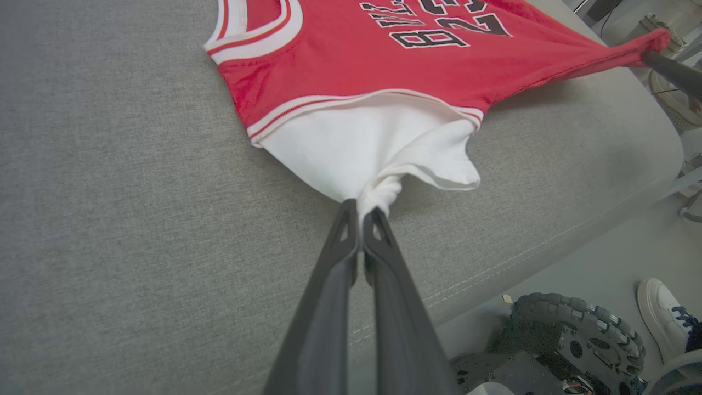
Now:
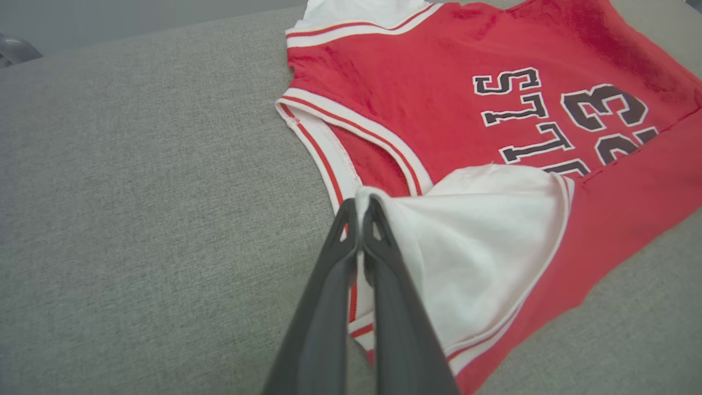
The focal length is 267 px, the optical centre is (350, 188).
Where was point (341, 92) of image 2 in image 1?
out of view
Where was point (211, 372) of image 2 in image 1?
[95, 68]
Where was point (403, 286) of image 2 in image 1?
on the gripper
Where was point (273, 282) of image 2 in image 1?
[160, 30]
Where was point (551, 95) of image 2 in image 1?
out of view
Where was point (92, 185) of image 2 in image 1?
out of view
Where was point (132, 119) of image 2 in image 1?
out of view
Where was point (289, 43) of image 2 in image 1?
out of view
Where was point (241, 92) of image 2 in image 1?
out of view
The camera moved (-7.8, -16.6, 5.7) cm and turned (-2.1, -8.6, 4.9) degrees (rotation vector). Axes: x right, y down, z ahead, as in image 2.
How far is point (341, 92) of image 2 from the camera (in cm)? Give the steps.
In image 1: out of view, so can't triangulate
Depth ~ 20.5 cm
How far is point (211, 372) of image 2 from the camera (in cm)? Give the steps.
In image 1: (95, 68)
Lens distortion: too large to triangulate
Depth ~ 13.1 cm
